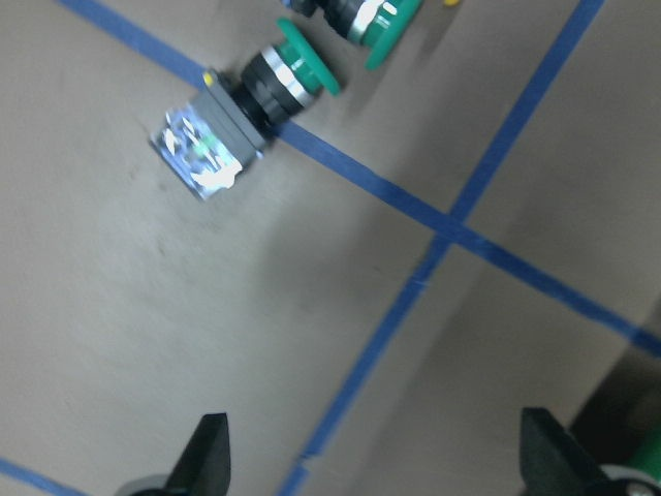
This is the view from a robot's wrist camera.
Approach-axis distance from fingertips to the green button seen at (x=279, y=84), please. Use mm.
about 65 mm
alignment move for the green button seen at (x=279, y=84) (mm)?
left by 37 mm, up by 124 mm
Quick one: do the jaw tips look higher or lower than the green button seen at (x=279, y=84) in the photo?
lower
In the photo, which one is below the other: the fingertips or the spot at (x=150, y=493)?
the spot at (x=150, y=493)
